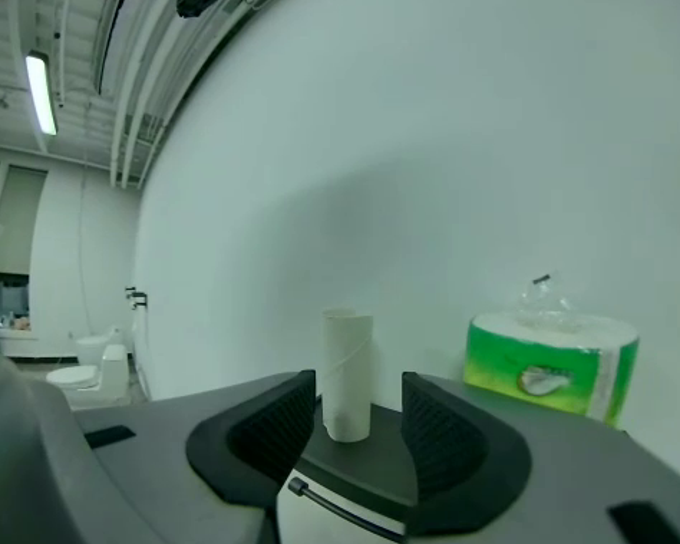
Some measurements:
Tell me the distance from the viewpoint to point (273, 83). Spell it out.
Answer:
Thirty-seven centimetres
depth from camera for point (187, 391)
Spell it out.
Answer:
Sixty centimetres
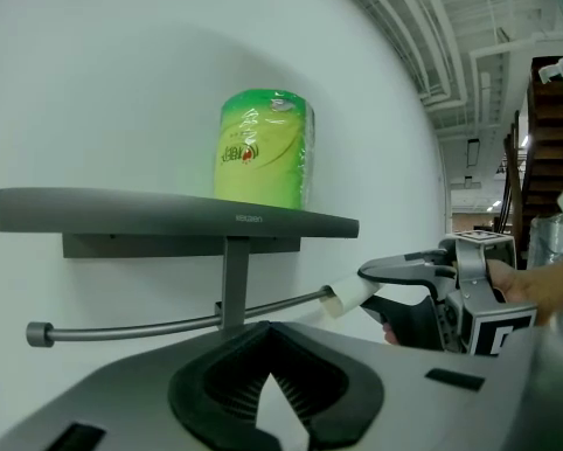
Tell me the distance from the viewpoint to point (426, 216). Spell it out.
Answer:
Ninety-two centimetres
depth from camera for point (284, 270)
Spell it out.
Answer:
Twenty-five centimetres
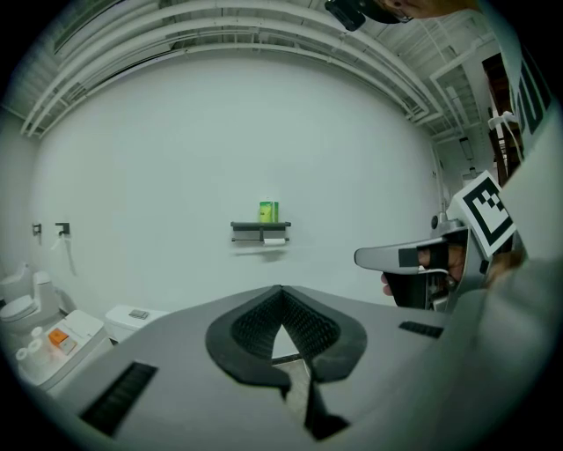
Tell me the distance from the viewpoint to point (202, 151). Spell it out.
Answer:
Sixty-two centimetres
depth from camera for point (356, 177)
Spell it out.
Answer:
Eighty-five centimetres
